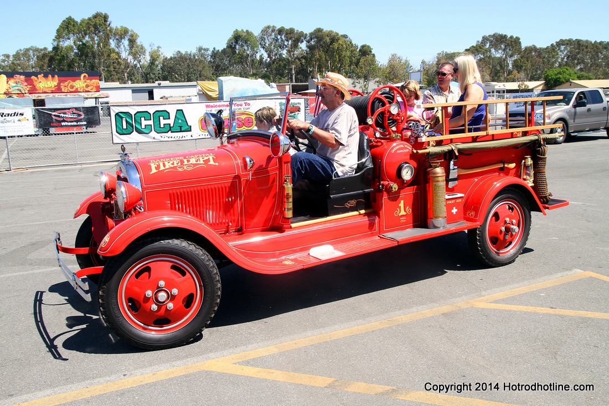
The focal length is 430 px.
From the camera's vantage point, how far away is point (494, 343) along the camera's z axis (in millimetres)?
3215

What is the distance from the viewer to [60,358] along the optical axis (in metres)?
3.18

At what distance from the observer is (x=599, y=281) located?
427 cm

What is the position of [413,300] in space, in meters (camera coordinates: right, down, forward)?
(1.01, 0.91, 4.01)

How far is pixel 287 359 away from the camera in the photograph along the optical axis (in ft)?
10.2

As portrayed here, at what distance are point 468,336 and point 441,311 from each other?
445 mm

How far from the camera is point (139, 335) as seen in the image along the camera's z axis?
125 inches

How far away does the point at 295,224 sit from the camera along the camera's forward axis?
407 cm

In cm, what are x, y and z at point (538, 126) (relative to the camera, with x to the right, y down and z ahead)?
(269, -88, 495)

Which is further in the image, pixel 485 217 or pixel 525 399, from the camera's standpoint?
pixel 485 217

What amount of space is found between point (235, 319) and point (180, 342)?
57 centimetres

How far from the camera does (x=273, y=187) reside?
13.2 ft

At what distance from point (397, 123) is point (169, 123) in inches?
425

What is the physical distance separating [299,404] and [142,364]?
4.03ft

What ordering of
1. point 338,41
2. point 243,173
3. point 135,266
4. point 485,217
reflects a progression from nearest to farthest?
1. point 135,266
2. point 243,173
3. point 485,217
4. point 338,41

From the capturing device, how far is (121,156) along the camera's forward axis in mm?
3795

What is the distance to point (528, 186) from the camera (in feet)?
15.8

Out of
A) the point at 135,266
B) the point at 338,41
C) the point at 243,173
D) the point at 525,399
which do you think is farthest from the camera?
the point at 338,41

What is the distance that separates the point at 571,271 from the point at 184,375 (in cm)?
398

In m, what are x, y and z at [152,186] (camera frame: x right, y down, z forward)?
(-1.26, -0.14, 3.59)

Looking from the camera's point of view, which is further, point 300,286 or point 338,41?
point 338,41

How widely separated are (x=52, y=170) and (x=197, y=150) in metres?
10.8

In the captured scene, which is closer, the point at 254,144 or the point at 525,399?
the point at 525,399
